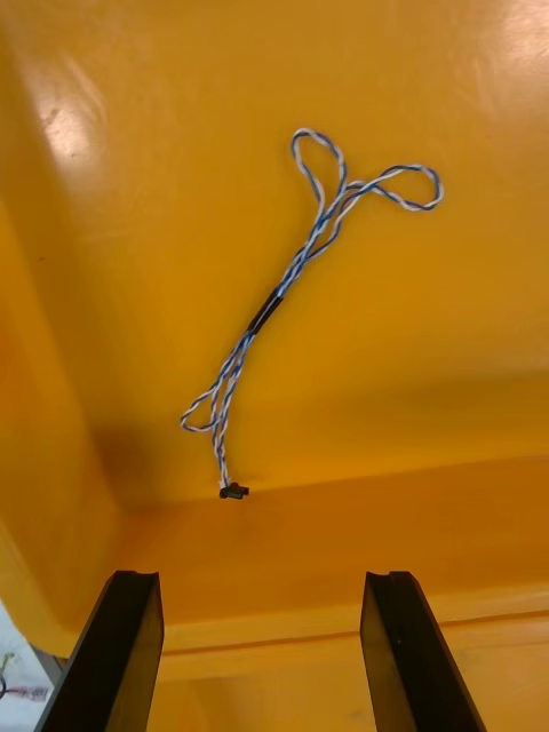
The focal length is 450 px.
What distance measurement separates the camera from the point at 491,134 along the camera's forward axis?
158 millimetres

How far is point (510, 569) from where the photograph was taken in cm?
16.9

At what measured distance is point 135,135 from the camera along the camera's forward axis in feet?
0.52

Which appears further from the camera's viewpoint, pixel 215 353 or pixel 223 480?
pixel 223 480

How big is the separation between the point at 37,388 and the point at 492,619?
19.9 cm

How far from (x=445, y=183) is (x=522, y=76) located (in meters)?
0.04

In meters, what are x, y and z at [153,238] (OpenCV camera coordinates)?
(-0.043, -0.049, 0.174)

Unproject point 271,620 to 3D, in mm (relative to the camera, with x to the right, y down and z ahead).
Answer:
(3, 97, 171)

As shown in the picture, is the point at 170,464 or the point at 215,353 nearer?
the point at 215,353

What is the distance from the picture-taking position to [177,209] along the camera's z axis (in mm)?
170

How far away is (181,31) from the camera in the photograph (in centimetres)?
14.6

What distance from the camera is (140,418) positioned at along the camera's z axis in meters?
0.21

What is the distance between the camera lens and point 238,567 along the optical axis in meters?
0.19

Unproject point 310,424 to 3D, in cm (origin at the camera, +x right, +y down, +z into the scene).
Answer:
(2.1, 2.7, 20.8)

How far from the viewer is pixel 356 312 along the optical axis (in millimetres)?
186

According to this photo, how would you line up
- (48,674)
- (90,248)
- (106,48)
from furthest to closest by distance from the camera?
1. (48,674)
2. (90,248)
3. (106,48)

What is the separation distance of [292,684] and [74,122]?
33.5 cm

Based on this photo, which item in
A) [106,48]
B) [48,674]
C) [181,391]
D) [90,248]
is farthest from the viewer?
[48,674]

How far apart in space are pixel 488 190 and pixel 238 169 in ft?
0.30

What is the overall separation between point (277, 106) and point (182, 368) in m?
0.11

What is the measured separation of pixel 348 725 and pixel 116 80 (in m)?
0.40

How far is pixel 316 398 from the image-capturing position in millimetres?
202

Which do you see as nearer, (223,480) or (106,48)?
(106,48)
